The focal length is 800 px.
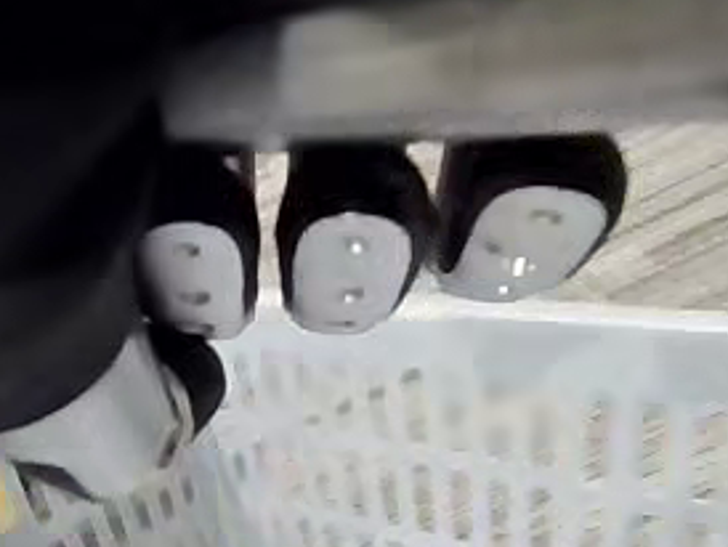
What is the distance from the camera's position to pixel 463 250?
0.101m

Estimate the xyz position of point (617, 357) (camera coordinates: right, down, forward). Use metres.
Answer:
(0.070, 0.025, 0.248)

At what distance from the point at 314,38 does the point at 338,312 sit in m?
0.045

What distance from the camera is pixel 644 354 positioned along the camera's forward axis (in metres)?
0.244

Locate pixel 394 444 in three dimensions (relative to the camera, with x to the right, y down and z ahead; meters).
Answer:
(0.011, 0.062, 0.294)

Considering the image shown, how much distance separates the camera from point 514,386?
0.263 metres

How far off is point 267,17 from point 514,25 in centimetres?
1.9

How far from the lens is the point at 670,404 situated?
24.4 cm

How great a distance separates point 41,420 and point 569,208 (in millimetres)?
61

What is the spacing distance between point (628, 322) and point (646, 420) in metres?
0.029

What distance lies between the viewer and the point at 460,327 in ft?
0.860

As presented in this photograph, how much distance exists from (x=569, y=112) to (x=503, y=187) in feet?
0.094

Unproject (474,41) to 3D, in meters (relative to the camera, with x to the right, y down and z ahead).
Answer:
(0.007, -0.016, 0.062)

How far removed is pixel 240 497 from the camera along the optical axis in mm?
338

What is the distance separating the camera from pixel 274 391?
306mm

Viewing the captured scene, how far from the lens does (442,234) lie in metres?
0.104

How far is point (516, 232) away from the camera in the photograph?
0.097 m
